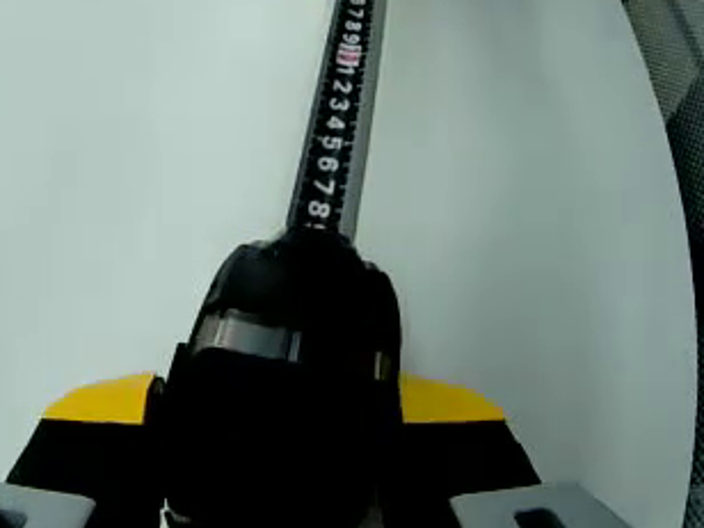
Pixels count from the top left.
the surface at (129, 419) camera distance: 87 millimetres
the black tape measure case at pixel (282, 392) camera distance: 82 millimetres
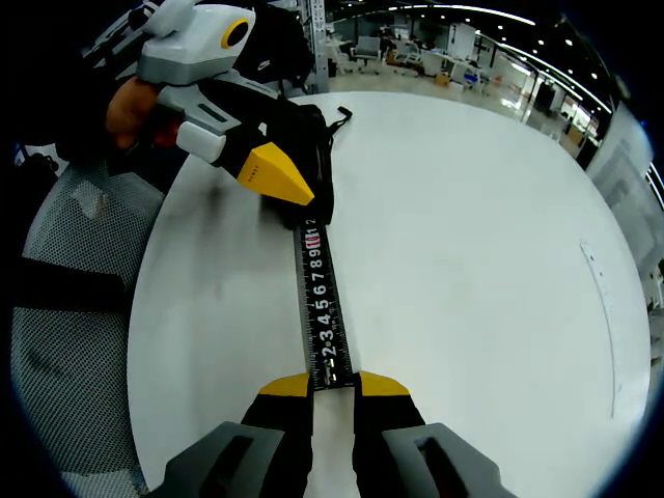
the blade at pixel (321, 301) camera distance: 128 millimetres
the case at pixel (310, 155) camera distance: 144 millimetres
